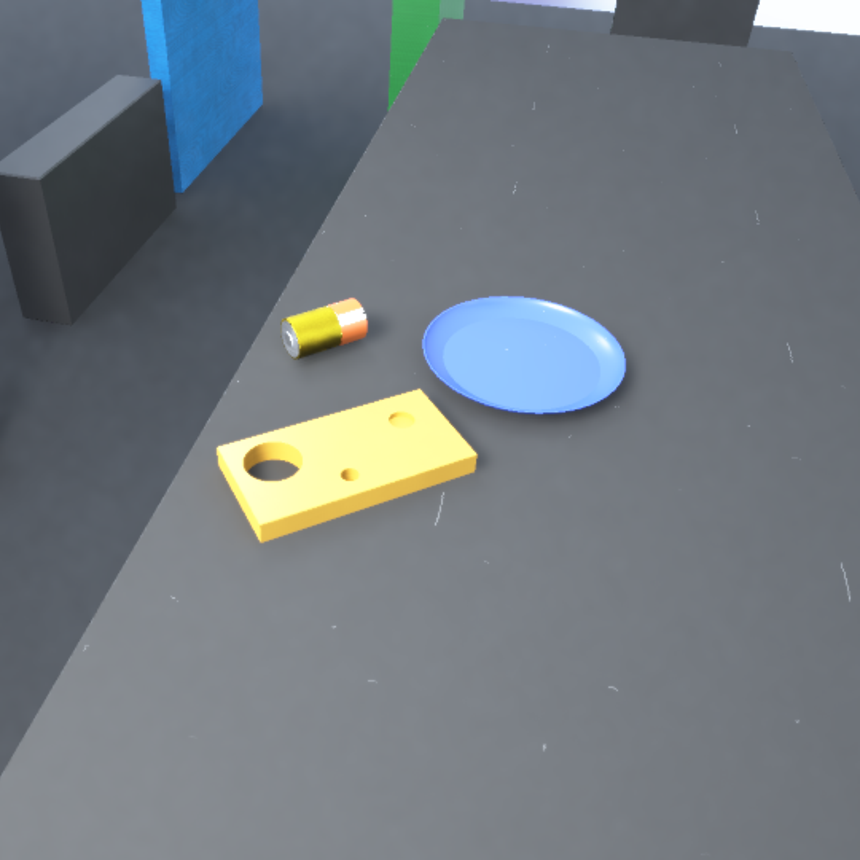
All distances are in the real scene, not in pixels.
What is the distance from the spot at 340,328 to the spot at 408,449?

142 mm.

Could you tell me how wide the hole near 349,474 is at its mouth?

12 mm.

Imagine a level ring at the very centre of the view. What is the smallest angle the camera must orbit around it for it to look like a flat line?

40 degrees.

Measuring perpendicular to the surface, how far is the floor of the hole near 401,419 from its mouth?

5 mm.

